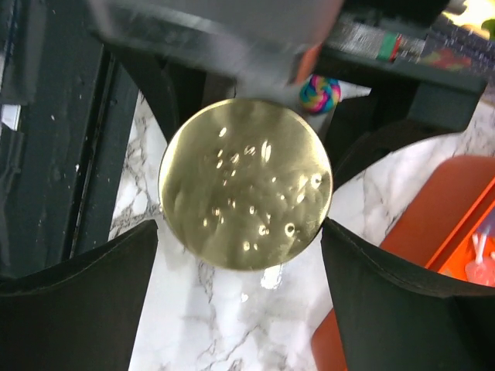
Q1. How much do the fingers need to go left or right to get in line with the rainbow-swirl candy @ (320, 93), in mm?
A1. 52 mm right

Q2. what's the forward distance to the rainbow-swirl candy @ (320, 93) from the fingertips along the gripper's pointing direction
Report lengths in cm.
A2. 8.9 cm

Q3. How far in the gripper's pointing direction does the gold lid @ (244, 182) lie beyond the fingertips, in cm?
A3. 1.1 cm

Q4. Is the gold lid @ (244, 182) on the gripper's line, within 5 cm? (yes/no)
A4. yes

